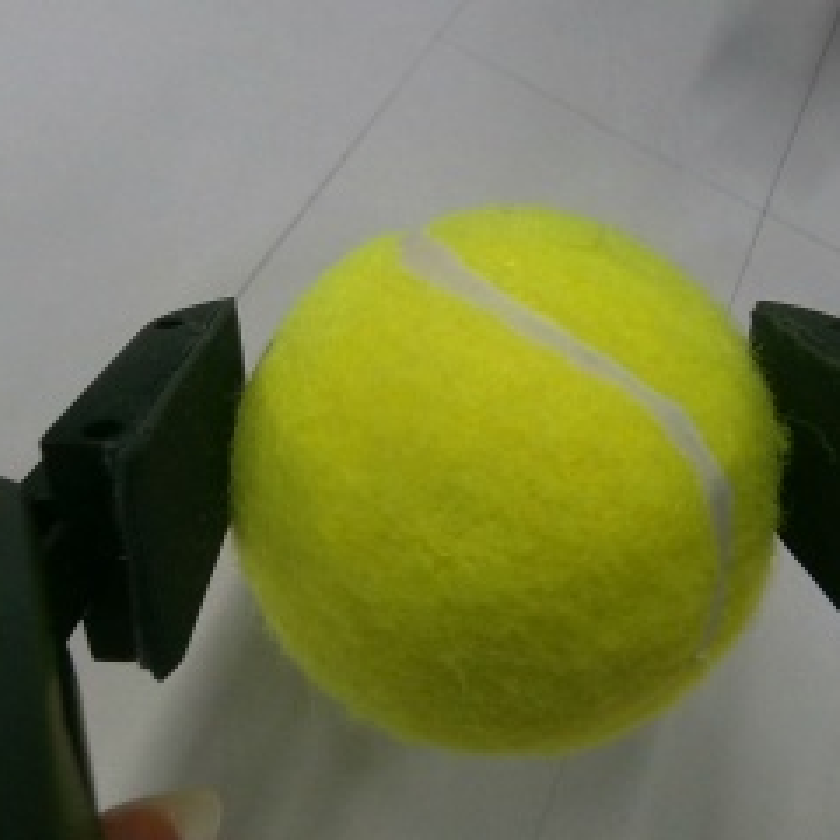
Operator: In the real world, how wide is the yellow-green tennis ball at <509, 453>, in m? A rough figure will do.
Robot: Just about 0.06 metres.
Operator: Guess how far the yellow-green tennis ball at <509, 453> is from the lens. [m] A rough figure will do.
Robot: Approximately 0.08 metres.
